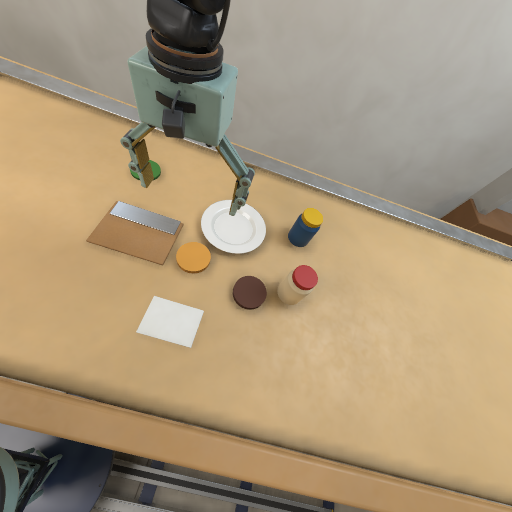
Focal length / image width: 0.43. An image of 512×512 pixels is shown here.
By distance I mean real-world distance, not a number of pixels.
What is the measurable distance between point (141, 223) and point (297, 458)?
0.716 m

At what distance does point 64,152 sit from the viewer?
0.793m

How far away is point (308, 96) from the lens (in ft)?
5.327

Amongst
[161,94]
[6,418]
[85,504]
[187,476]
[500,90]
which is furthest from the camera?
[500,90]

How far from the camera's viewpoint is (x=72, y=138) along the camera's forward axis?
830mm

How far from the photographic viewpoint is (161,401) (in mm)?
530

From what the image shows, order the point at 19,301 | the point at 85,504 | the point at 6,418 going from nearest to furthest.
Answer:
1. the point at 6,418
2. the point at 19,301
3. the point at 85,504

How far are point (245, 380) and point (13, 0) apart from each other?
269.6cm

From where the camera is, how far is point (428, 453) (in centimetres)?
61.1

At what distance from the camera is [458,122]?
1.557m

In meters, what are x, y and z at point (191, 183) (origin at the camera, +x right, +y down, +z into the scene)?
(-0.236, -0.265, 0.862)

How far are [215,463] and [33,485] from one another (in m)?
0.706

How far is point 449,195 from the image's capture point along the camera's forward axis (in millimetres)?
1999

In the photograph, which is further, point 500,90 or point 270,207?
point 500,90

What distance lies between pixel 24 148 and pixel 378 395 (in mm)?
1317

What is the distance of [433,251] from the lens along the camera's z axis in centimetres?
100.2

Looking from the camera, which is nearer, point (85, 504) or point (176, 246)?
point (176, 246)

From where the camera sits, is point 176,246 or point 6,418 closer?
point 6,418

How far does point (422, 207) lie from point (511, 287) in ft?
4.433

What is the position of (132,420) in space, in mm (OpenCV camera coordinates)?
(-239, 318, 456)

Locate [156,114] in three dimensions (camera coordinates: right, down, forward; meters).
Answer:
(-0.137, -0.194, 0.324)

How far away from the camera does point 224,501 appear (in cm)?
112.9

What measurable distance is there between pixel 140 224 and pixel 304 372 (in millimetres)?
640
